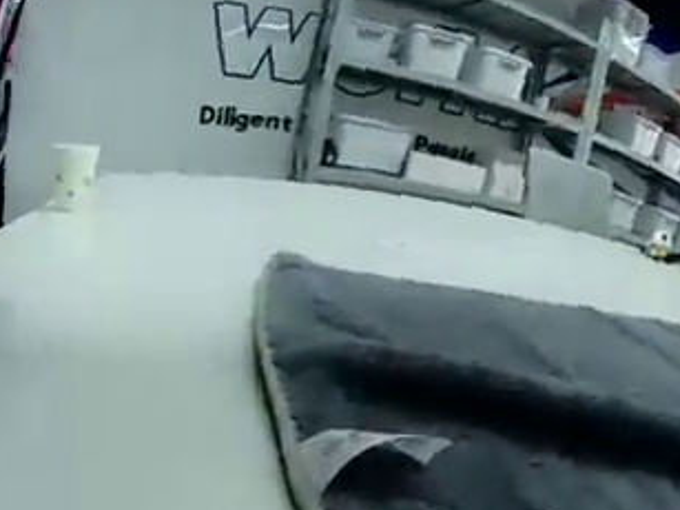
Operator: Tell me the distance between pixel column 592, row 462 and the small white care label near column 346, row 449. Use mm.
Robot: 110
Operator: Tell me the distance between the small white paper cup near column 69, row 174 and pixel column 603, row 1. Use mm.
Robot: 3182
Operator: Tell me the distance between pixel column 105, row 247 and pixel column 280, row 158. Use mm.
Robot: 2371
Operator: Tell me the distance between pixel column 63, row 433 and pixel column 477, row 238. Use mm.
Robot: 666
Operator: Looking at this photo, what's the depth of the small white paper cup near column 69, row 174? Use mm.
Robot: 538
